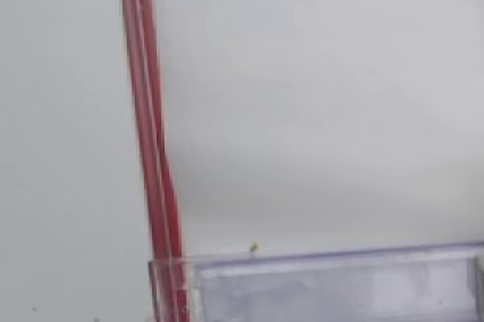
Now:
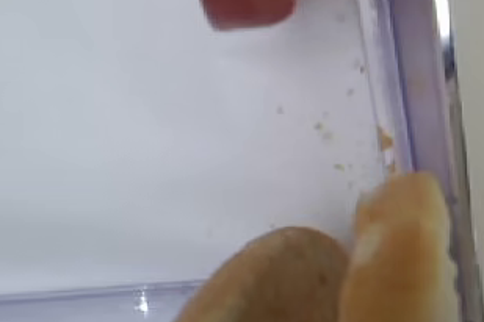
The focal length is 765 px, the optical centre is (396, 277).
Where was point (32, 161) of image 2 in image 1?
[334, 146]
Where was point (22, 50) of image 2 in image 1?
[353, 65]
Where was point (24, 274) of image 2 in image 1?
[298, 237]
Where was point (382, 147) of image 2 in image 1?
out of view
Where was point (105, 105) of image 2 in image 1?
[404, 107]
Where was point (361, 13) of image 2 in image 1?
out of view
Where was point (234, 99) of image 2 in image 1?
out of view
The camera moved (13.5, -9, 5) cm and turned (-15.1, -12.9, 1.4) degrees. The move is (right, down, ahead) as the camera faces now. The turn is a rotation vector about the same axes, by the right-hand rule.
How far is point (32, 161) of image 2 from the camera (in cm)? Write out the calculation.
In image 1: (334, 146)
Lens distortion: small
Without the rotation = (334, 146) rotated by (15.1, 12.9, -1.4) degrees = (504, -80)
Disparity in x = 504 - 32 = 472 px
Pixels from centre = 504 - 396 = 108 px
Depth = (focal length * move right - pixels from centre * move ahead) / disparity = (765 * 13.5 - 108 * 5) / 472 = (10327.5 - 540) / 472 = 9787.5 / 472 = 20.7 cm
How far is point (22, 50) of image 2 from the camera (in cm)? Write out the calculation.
In image 1: (353, 65)
Lens distortion: small
Without the rotation = (353, 65) rotated by (15.1, 12.9, -1.4) degrees = (524, -182)
Disparity in x = 524 - 22 = 502 px
Pixels from centre = 524 - 396 = 128 px
Depth = (focal length * move right - pixels from centre * move ahead) / disparity = (765 * 13.5 - 128 * 5) / 502 = (10327.5 - 640) / 502 = 9687.5 / 502 = 19.3 cm
